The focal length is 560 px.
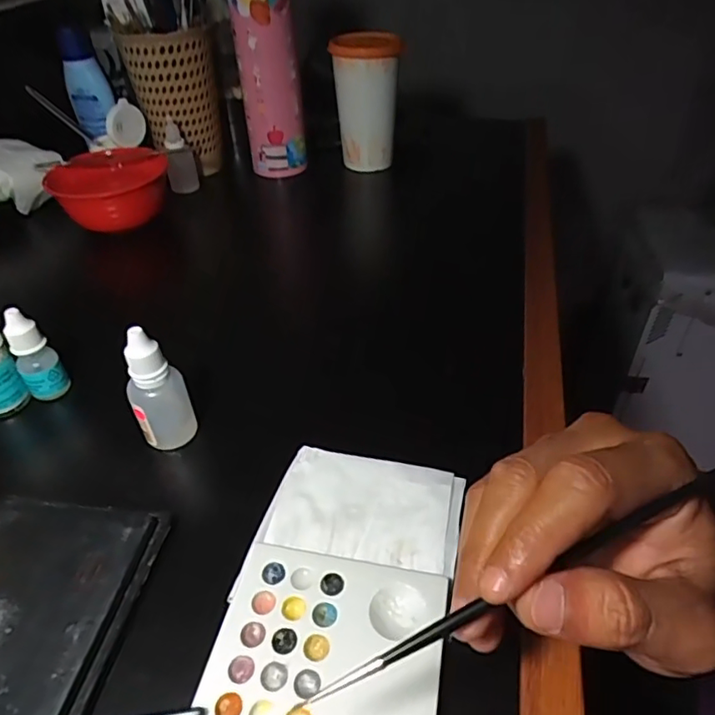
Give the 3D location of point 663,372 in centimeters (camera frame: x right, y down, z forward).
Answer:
(58.1, 2.8, 105.8)

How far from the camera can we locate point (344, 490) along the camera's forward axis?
0.299 m

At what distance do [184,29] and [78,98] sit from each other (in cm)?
13.3

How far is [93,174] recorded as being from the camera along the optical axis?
1.755 feet

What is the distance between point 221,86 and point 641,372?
89.0cm

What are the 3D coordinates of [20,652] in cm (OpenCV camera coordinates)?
(-13.9, 12.2, 23.1)

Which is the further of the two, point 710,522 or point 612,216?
point 612,216

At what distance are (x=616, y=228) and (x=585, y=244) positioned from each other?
65 millimetres

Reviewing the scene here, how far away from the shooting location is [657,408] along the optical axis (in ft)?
3.628

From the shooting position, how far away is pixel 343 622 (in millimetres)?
238

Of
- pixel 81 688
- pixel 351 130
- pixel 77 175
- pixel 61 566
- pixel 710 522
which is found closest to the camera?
pixel 710 522

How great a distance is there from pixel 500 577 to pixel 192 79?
0.549 m

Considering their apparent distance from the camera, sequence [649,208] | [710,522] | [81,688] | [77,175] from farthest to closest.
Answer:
[649,208] > [77,175] > [81,688] > [710,522]

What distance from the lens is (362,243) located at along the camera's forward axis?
2.281ft

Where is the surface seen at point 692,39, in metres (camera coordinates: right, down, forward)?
(0.427, -0.406, 0.712)

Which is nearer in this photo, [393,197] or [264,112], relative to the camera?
[264,112]

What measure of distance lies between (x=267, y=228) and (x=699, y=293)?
733 millimetres

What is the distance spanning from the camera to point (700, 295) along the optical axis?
0.944 m

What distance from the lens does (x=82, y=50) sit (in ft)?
1.762

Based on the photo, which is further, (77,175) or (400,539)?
(77,175)

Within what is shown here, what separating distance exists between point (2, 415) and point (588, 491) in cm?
34.5

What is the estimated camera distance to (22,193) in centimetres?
53.6

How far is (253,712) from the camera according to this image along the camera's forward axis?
21.4 cm
